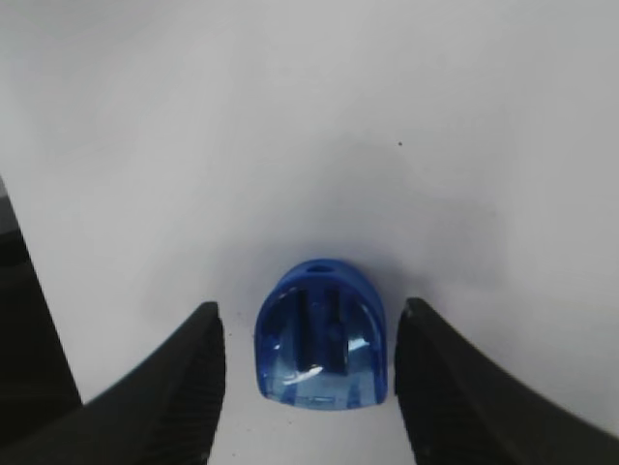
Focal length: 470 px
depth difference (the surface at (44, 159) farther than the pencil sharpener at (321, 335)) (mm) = 27
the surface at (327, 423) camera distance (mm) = 151
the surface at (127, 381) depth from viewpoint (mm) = 83
